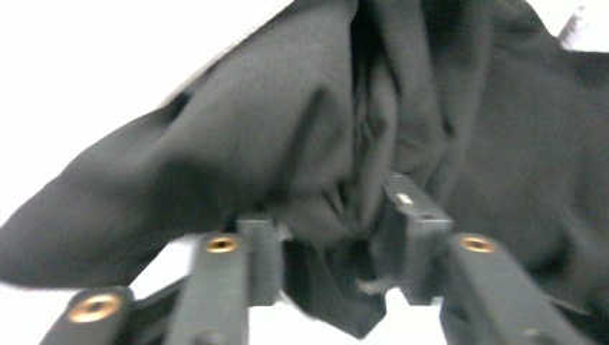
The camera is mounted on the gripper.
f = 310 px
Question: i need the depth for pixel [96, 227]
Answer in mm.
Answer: 81 millimeters

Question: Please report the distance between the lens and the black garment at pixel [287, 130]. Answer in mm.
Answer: 78 millimeters

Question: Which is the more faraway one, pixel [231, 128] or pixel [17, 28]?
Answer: pixel [17, 28]

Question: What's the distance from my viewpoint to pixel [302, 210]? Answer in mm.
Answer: 87 millimeters

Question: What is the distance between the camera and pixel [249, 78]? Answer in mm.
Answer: 79 millimeters

